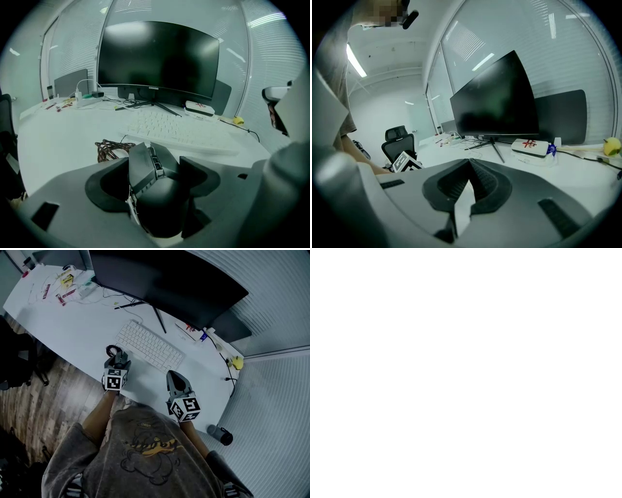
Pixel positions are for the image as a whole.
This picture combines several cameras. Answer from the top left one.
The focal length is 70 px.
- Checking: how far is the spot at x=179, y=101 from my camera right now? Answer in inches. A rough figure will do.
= 17
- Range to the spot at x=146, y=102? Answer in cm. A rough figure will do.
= 40
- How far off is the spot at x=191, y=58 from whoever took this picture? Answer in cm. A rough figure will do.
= 25
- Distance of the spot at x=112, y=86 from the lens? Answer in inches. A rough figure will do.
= 13
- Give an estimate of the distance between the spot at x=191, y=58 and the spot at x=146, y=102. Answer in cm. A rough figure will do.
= 32
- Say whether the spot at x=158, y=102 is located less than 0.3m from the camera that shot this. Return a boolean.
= false
